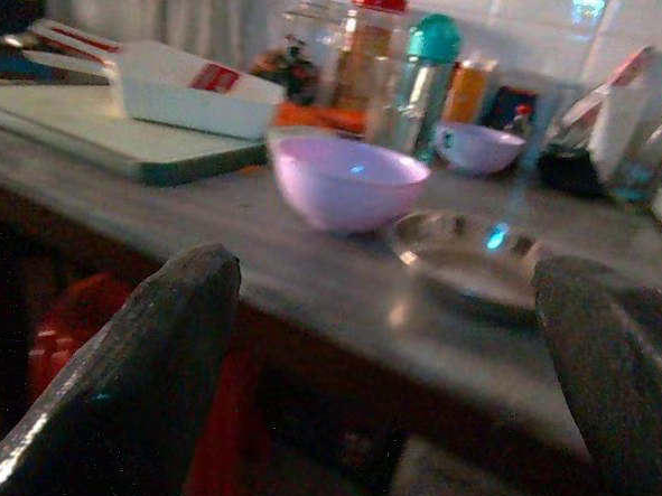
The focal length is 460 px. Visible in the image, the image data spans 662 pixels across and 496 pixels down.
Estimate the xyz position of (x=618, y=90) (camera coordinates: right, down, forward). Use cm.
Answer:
(44.9, -24.6, 69.3)

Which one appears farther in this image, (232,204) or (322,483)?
(322,483)

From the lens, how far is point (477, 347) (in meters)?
0.270

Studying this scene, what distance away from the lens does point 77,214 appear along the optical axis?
1.163ft

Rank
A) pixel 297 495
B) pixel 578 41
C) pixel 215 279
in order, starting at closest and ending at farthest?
1. pixel 215 279
2. pixel 578 41
3. pixel 297 495

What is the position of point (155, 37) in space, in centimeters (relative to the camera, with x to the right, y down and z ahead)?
(-41.9, -50.2, 107.8)

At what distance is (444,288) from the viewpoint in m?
0.302

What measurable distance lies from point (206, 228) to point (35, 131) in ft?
0.847

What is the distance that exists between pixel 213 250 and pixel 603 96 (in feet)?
2.610

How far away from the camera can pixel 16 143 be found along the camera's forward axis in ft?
1.500

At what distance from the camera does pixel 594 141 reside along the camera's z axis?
2.330ft

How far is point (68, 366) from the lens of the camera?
61 mm

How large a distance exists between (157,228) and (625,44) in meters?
0.793

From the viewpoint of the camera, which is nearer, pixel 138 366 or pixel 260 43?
pixel 138 366

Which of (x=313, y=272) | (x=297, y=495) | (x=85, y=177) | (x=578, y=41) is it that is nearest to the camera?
(x=313, y=272)

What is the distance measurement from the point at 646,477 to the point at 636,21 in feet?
2.901

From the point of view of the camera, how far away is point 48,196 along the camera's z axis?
370mm

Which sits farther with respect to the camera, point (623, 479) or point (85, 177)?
point (85, 177)

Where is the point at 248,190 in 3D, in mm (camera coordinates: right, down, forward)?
(-81, -56, 446)

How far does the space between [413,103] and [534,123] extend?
0.315 metres

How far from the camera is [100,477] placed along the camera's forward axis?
5.6 cm

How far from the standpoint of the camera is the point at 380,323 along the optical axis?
0.278 m
